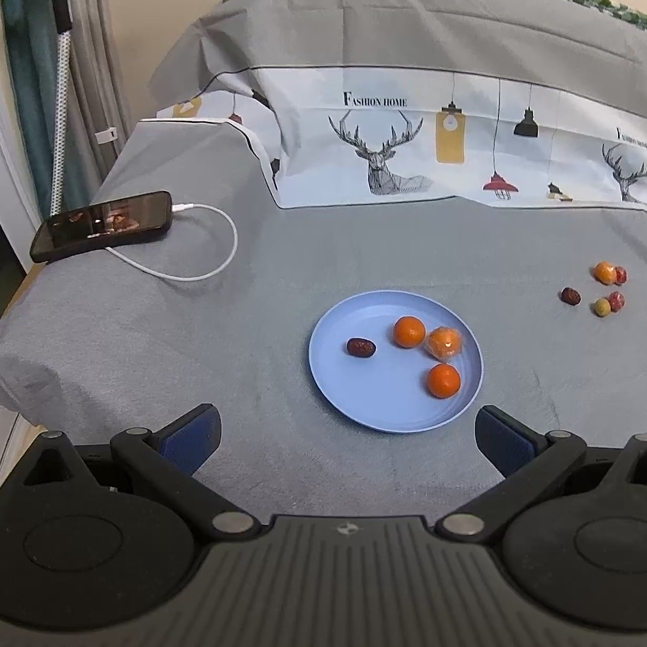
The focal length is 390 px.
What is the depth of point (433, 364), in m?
0.441
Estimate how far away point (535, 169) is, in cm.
73.5
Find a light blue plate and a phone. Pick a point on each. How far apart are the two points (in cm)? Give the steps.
Light blue plate: pixel (381, 390), depth ~ 41.7 cm
Phone: pixel (141, 217), depth ~ 34.4 cm
Difference across the image ~ 30.2 cm
Depth difference = 41.7 - 34.4 = 7.3 cm
Distance = sqrt(difference across the image**2 + depth difference**2) = sqrt(30.2**2 + 7.3**2) = 31.1 cm
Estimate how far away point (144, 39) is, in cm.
71.6
